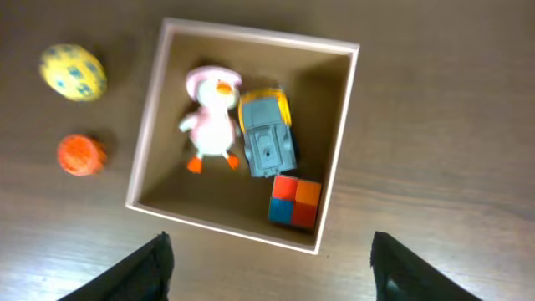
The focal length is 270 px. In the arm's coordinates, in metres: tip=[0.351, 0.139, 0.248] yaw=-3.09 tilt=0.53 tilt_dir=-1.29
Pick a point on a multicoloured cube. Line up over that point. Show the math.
Multicoloured cube: at (296, 193)
Where the gripper would land: (290, 197)
Offset right in the image ≈ 0.006 m
Offset up in the image ≈ 0.004 m
Image right, in the arm's axes = (cos(yaw), sin(yaw)) = (cos(-3.09), sin(-3.09)) = (-0.999, -0.052)
Image up, in the arm's axes = (-sin(yaw), cos(yaw)) = (0.052, -0.999)
Move = offset right × image right + offset up × image up = 0.006 × (-0.999, -0.052) + 0.004 × (0.052, -0.999) = (-0.006, -0.004) m
Goal = tip + move = (0.351, 0.139) + (-0.006, -0.004) = (0.345, 0.135) m
Length of the move = √((-0.006)² + (-0.004)²) = 0.007 m
Lined up already (within 0.02 m)? 0.007 < 0.02, so yes
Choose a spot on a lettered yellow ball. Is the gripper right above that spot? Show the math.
Lettered yellow ball: at (73, 73)
Where the gripper would land: (290, 197)
Offset right in the image ≈ -0.268 m
Offset up in the image ≈ 0.147 m
Image right, in the arm's axes = (cos(yaw), sin(yaw)) = (cos(-3.09), sin(-3.09)) = (-0.999, -0.052)
Image up, in the arm's axes = (-sin(yaw), cos(yaw)) = (0.052, -0.999)
Move = offset right × image right + offset up × image up = -0.268 × (-0.999, -0.052) + 0.147 × (0.052, -0.999) = (0.275, -0.133) m
Goal = tip + move = (0.351, 0.139) + (0.275, -0.133) = (0.626, 0.006) m
Length of the move = √(0.275² + (-0.133)²) = 0.305 m
Lined up (within 0.02 m)? 0.305 ≥ 0.02, so no
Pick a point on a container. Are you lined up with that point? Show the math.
Container: at (216, 200)
Where the gripper would land: (290, 197)
Offset right in the image ≈ -0.100 m
Offset up in the image ≈ -0.010 m
Image right, in the arm's axes = (cos(yaw), sin(yaw)) = (cos(-3.09), sin(-3.09)) = (-0.999, -0.052)
Image up, in the arm's axes = (-sin(yaw), cos(yaw)) = (0.052, -0.999)
Move = offset right × image right + offset up × image up = -0.100 × (-0.999, -0.052) + (-0.010) × (0.052, -0.999) = (0.099, 0.015) m
Goal = tip + move = (0.351, 0.139) + (0.099, 0.015) = (0.450, 0.154) m
Length of the move = √(0.099² + 0.015²) = 0.100 m
Lined up (within 0.02 m)? 0.100 ≥ 0.02, so no
